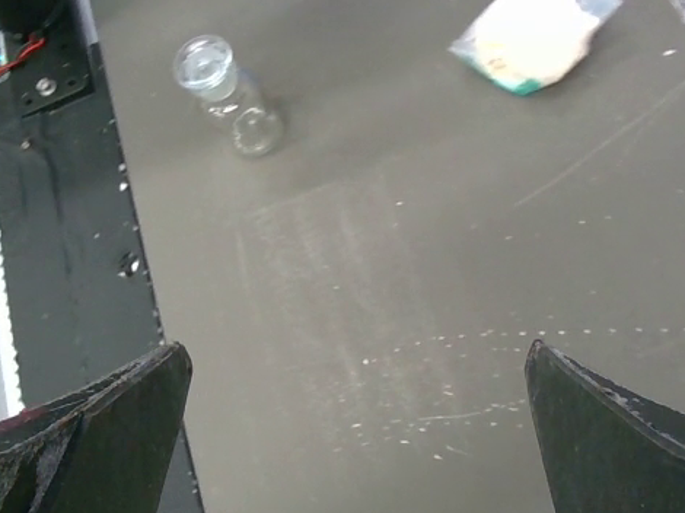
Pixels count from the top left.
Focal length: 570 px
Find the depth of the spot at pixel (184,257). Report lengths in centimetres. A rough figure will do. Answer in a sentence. Measured from the camera, the spot at pixel (184,257) is 43 cm away.
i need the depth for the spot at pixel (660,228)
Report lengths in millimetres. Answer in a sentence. The camera sees the spot at pixel (660,228) at a depth of 351 mm.
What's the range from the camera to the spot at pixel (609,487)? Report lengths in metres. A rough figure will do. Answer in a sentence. The spot at pixel (609,487) sits 0.10 m from the camera.
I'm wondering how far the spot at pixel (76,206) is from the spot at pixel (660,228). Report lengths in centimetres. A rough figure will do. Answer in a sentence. As the crow flies, the spot at pixel (660,228) to the spot at pixel (76,206) is 43 cm.
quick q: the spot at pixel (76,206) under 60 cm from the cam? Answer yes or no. yes
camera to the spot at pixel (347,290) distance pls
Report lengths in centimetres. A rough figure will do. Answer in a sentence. Relative to the camera, the spot at pixel (347,290) sits at a depth of 39 cm.
